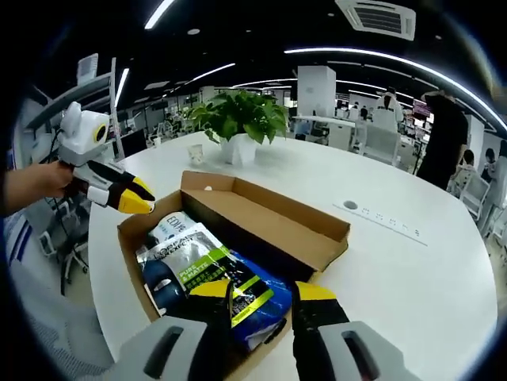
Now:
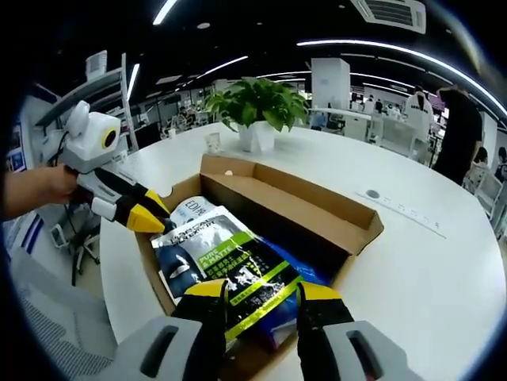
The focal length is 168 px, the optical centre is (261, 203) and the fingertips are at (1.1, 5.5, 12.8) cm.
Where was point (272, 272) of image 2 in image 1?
[244, 286]
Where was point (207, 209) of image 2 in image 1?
[187, 226]
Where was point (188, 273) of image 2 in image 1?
[170, 286]
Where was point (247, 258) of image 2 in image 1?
[221, 273]
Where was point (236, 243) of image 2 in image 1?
[212, 258]
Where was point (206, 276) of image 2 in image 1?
[185, 289]
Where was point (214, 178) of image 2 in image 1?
[193, 195]
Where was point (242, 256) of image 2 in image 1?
[217, 271]
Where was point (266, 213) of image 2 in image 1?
[240, 230]
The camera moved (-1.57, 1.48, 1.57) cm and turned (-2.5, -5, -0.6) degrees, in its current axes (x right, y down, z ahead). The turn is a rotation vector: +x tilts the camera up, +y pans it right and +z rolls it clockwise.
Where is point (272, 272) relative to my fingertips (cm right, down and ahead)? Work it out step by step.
Same point in image 1: (244, 286)
Lens distortion: too large to triangulate
Depth ≈ 15.3 cm
Right of the camera ≈ 1.1 cm
Down from the camera ≈ 6.7 cm
From the fingertips = (right, down, depth) − fingertips = (1.1, 6.7, 15.3) − (1.1, 5.5, 12.8) = (0.0, 1.2, 2.5) cm
Between the fingers? no
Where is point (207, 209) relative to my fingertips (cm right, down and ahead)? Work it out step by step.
Same point in image 1: (187, 226)
Lens distortion: small
Without the rotation = (187, 226) rotated by (2.5, 5, 0.6) degrees = (204, 217)
Disparity in y = 217 − 209 = 8 px, too small to triangulate
Depth ≈ 24.6 cm
Right of the camera ≈ -8.1 cm
Down from the camera ≈ 0.9 cm
From the fingertips = (right, down, depth) − fingertips = (-8.1, 0.9, 24.6) − (1.1, 5.5, 12.8) = (-9.2, -4.6, 11.8) cm
Between the fingers? no
